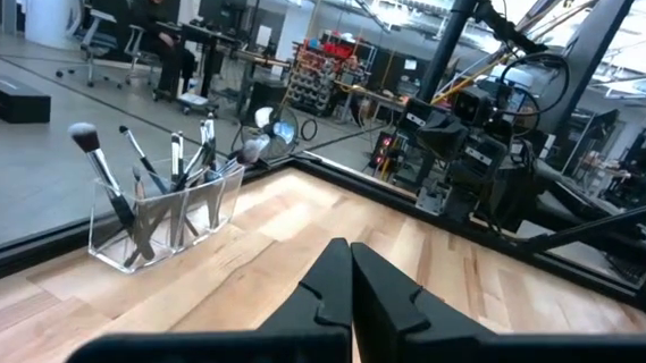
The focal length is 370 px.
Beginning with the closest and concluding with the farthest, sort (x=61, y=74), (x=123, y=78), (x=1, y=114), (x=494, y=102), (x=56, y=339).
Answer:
(x=56, y=339)
(x=494, y=102)
(x=1, y=114)
(x=61, y=74)
(x=123, y=78)

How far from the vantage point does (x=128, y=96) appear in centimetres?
286.9

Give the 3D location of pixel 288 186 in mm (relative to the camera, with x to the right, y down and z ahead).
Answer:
(-46, 7, 498)

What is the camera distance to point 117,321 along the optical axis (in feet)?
0.786

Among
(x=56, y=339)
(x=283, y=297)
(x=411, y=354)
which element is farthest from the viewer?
(x=283, y=297)

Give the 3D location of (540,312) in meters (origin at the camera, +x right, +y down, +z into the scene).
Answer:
(0.249, 0.150, 0.415)

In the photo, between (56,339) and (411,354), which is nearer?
(411,354)

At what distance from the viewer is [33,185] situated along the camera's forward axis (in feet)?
5.258

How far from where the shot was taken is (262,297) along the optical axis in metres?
0.301

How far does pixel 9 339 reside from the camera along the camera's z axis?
207mm

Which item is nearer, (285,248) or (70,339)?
(70,339)

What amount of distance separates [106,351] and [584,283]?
0.644 metres

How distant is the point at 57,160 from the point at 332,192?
1874mm

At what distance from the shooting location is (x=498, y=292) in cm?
42.6

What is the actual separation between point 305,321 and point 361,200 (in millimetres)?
475

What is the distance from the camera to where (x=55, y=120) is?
218.0 cm

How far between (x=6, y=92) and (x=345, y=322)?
2.740m

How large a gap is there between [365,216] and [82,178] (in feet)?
5.770

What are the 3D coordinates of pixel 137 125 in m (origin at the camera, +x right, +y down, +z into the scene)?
(-1.243, -0.377, 2.460)

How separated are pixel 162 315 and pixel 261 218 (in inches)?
6.54

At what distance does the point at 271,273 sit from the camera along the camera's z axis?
1.084 feet

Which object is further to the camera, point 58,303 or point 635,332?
point 635,332

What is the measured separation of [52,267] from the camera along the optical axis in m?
0.260
